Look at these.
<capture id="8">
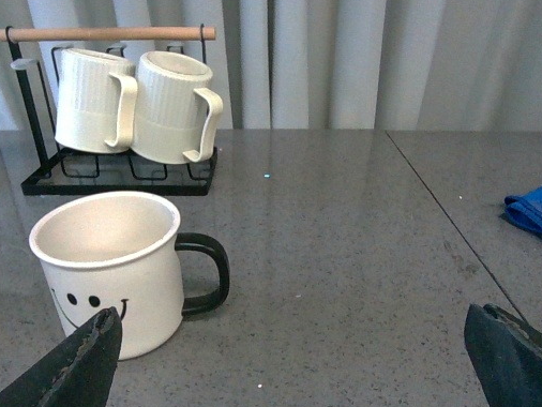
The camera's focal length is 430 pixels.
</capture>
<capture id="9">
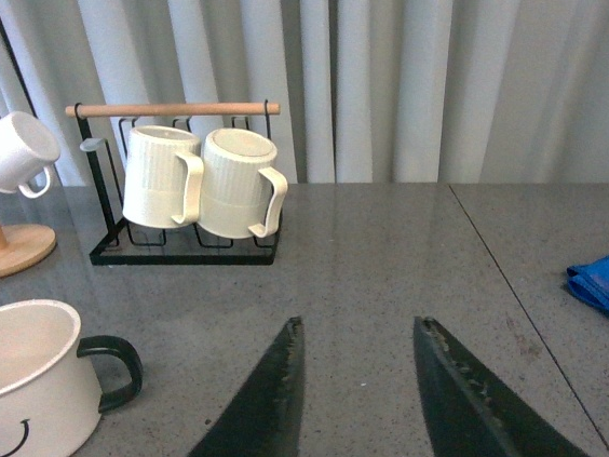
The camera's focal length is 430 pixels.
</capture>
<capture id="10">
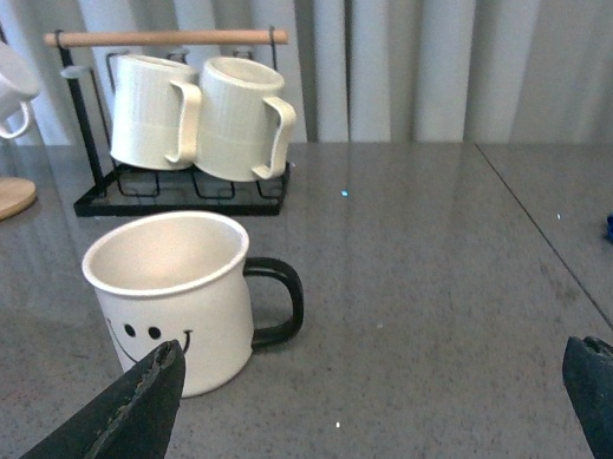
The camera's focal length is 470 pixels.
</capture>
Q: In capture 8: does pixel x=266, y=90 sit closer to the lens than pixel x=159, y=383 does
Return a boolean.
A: false
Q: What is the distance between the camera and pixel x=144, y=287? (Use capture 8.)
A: 0.258 m
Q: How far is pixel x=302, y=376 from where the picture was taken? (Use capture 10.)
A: 0.306 m
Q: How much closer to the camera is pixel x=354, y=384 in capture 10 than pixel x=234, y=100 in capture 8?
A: 0.433 m
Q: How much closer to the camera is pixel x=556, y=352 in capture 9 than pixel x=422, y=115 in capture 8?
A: 0.375 m
